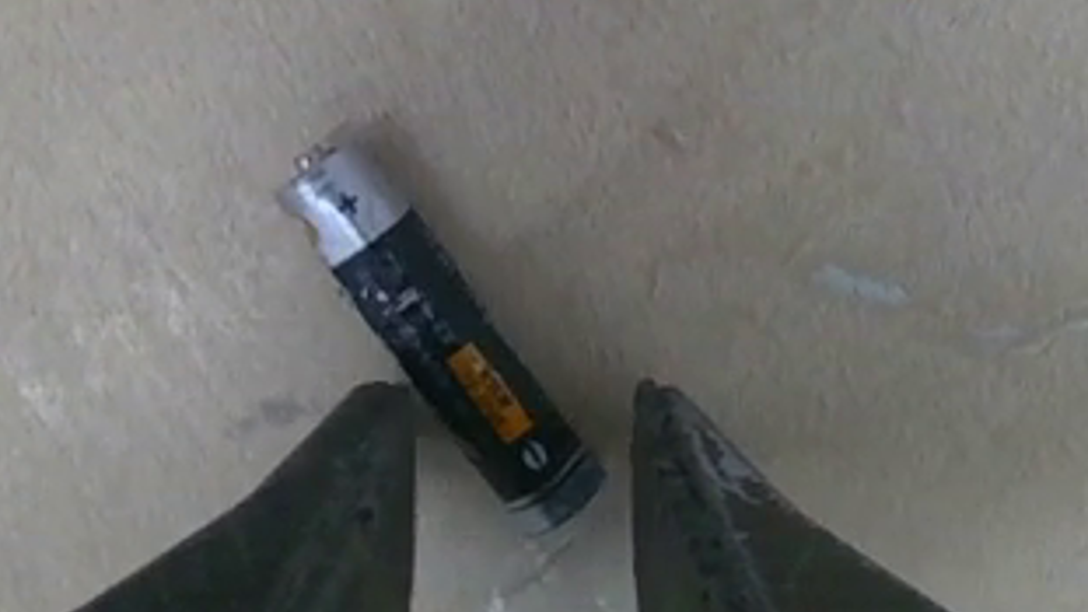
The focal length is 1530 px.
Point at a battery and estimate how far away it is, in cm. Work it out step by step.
Location: (386, 257)
Endpoints: (311, 154), (570, 515)
Span in the image = sqrt((570 - 311)^2 + (515 - 154)^2) = 444 px
True span: about 4.4 cm
Depth = focal length * true span / span in the image = 1530 * 4.4 / 444 = 15.2 cm
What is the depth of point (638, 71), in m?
0.146
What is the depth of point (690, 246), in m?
0.148
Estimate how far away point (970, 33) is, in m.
0.141
